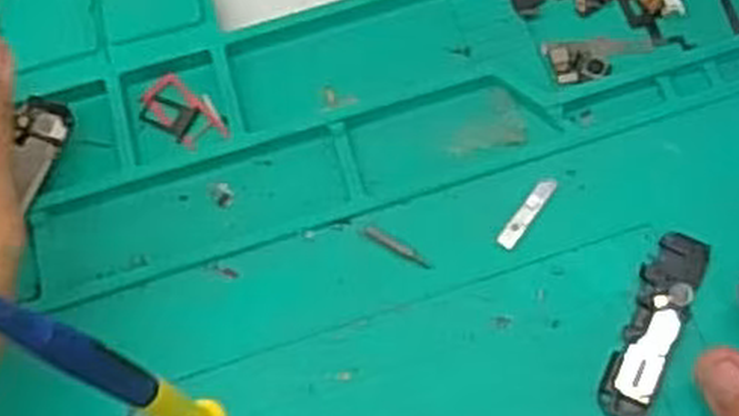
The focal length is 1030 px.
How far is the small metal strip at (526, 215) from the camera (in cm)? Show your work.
Opposite edges: (552, 179), (501, 248)
True size: about 3.1 cm
Size in pixels = sqrt((552 - 501)^2 + (248 - 179)^2) = 86 px
Distance = focal length * true size / size in pixels = 1030 * 3.1 / 86 = 37.1 cm
